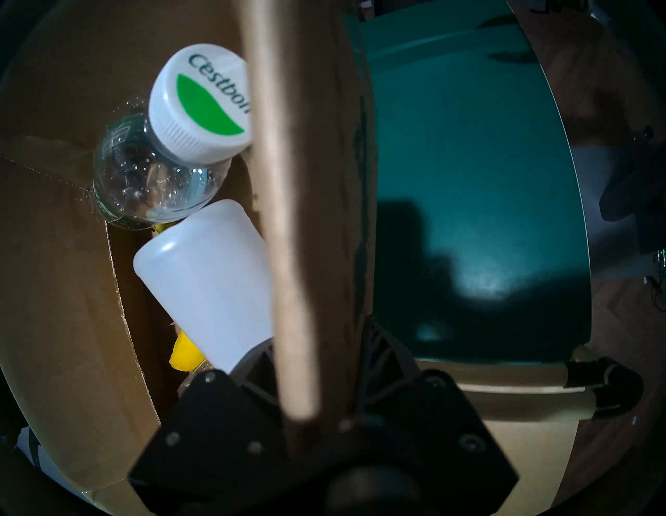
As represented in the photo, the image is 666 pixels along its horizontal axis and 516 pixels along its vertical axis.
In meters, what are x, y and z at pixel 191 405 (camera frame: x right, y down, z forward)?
(-0.039, 0.041, 0.064)

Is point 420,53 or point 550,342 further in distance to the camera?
point 420,53

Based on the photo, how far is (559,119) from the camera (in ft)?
1.10

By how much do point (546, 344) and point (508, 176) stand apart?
282mm

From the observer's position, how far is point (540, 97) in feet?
1.15

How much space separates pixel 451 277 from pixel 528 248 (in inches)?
5.18

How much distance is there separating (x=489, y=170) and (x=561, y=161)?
0.12m

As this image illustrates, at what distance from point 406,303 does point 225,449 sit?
43.4 cm

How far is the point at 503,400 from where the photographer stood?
266 millimetres

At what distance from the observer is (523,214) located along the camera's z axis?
0.38 metres

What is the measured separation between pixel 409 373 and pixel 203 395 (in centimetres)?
6.4

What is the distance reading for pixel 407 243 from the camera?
0.46 m

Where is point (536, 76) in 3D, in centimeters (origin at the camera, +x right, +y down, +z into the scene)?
(36.7, -32.7, 35.2)

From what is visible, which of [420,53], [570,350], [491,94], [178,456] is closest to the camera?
[178,456]

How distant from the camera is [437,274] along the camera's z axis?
0.43 m

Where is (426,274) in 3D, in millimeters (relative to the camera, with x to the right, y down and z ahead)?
(168, 27, 443)

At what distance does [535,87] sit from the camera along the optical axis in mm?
355

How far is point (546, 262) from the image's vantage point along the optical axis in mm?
359

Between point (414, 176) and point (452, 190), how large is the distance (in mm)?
73

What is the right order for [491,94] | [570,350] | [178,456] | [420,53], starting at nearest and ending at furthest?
[178,456]
[570,350]
[491,94]
[420,53]

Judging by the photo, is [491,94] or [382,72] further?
[382,72]

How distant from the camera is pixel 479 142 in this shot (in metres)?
0.41

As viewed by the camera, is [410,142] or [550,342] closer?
[550,342]
